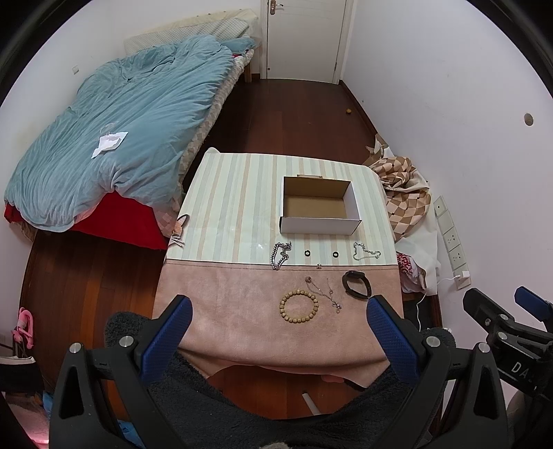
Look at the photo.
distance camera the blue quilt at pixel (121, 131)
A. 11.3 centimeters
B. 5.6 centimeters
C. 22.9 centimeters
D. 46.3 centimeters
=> D
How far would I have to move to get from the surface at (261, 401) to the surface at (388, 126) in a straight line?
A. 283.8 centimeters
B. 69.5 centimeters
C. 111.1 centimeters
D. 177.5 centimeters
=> D
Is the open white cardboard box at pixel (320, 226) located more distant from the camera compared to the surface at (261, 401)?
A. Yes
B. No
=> B
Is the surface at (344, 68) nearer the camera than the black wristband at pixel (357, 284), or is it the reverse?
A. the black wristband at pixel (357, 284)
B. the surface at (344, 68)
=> A
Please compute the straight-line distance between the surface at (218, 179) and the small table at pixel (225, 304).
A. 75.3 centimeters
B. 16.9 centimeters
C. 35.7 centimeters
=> C
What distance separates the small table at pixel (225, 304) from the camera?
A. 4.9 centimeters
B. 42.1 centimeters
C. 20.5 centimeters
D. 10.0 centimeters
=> B
